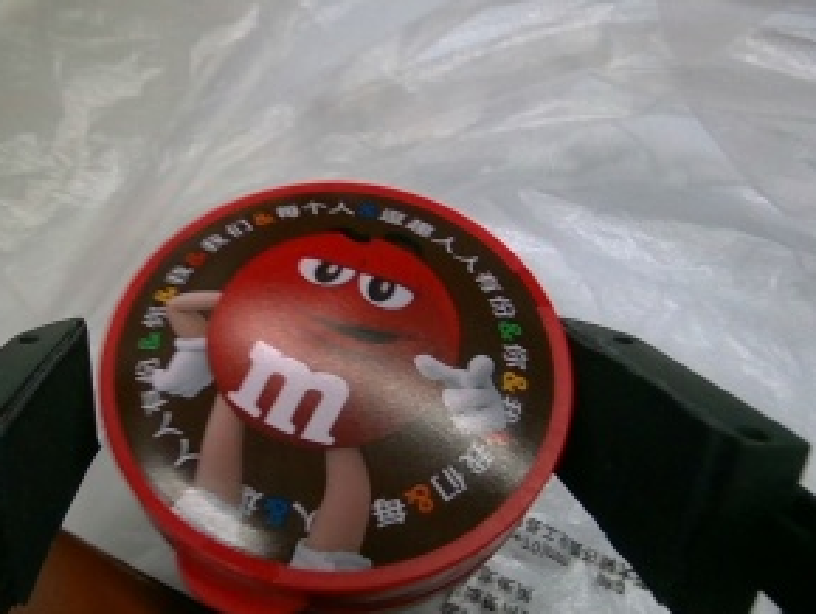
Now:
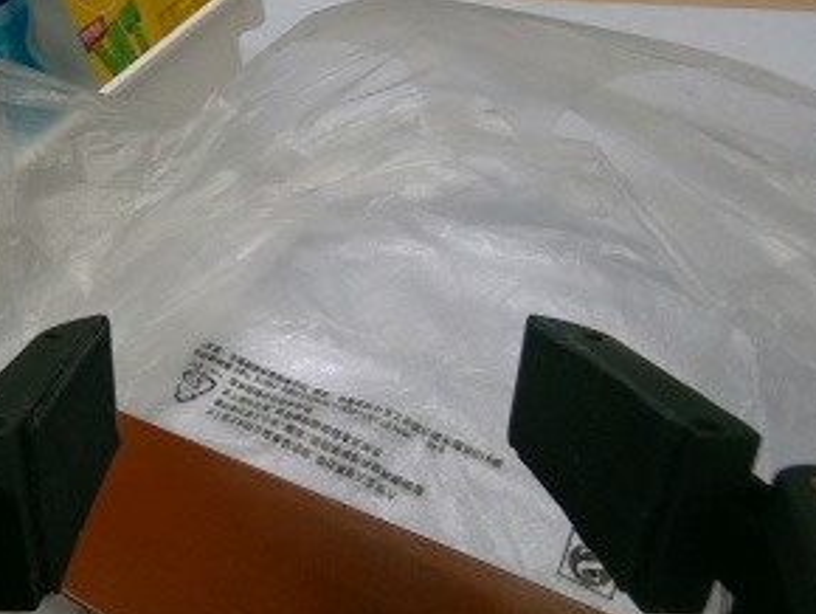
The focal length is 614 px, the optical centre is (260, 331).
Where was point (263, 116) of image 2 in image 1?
[358, 19]
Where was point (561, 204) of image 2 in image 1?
[734, 192]
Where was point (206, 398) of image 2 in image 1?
hidden
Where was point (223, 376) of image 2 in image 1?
hidden
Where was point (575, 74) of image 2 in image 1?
out of view
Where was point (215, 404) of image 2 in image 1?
hidden
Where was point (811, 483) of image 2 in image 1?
on the gripper
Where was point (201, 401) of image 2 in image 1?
hidden
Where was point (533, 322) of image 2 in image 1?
on the gripper
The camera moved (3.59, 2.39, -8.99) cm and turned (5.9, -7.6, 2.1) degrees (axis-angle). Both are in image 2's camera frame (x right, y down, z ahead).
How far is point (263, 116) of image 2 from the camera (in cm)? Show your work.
Same point in image 1: (358, 19)
Lens distortion: small
Without the rotation = (358, 19) rotated by (-5.9, 7.6, -2.1) degrees = (427, 83)
Parallax in x = 427 - 263 = 164 px
Pixels from centre = 427 - 260 = 167 px
Depth = (focal length * move right - pixels from centre * move ahead) / parallax = (614 * 3.59 - 167 * (-8.99)) / 164 = (2204.26 - (-1501.33)) / 164 = 3705.59 / 164 = 22.6 cm
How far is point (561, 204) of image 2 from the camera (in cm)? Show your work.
Same point in image 1: (734, 192)
Lens distortion: small
Without the rotation = (734, 192) rotated by (-5.9, 7.6, -2.1) degrees = (862, 224)
Parallax in x = 862 - 561 = 301 px
Pixels from centre = 862 - 260 = 602 px
Depth = (focal length * move right - pixels from centre * move ahead) / parallax = (614 * 3.59 - 602 * (-8.99)) / 301 = (2204.26 - (-5411.98)) / 301 = 7616.24 / 301 = 25.3 cm
